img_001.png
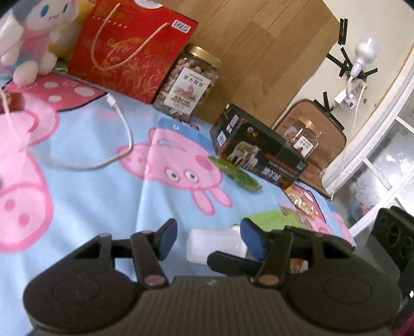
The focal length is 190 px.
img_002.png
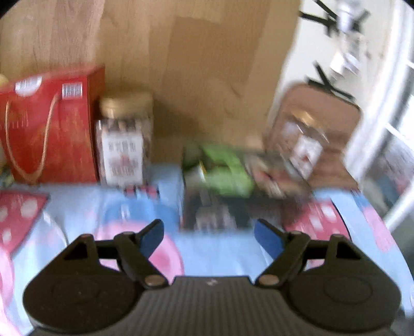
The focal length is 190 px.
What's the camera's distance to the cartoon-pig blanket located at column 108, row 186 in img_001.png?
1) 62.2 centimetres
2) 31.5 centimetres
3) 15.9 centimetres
3)
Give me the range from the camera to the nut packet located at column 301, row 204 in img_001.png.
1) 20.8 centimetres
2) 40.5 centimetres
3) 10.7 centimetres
2)
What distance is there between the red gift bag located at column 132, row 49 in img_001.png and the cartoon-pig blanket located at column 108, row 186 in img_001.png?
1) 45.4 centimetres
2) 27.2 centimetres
2)
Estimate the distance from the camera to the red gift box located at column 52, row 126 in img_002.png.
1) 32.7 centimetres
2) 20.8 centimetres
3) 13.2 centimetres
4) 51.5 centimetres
2)
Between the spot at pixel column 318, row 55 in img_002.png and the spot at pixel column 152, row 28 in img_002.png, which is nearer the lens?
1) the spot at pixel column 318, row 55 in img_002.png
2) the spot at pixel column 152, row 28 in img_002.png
2)
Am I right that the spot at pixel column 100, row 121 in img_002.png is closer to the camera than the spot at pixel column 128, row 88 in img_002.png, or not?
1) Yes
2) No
1)
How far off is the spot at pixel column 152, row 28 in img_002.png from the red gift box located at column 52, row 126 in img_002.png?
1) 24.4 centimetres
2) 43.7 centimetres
1)
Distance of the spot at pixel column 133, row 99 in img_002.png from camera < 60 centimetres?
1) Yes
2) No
1)
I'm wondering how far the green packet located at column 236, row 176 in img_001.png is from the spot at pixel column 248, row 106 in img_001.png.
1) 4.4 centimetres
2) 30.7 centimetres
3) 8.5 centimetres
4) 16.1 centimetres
2)
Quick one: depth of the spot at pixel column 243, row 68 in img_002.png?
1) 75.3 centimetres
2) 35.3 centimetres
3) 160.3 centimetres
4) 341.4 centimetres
2)
